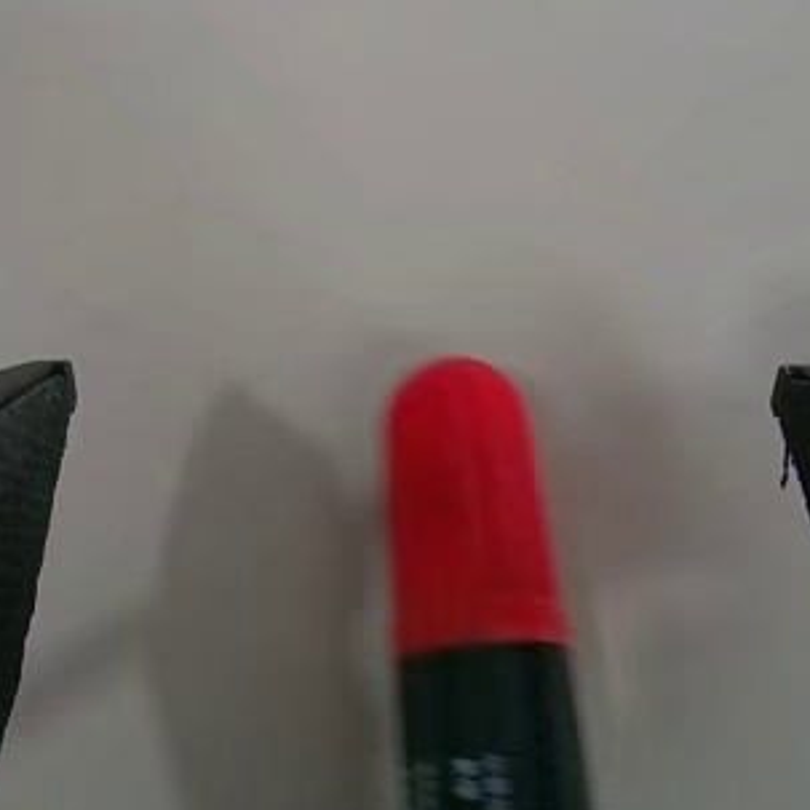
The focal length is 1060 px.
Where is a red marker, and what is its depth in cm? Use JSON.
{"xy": [466, 522], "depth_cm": 10.3}
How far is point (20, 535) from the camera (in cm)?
8.7
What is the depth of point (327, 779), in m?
0.10
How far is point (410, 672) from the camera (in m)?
0.10
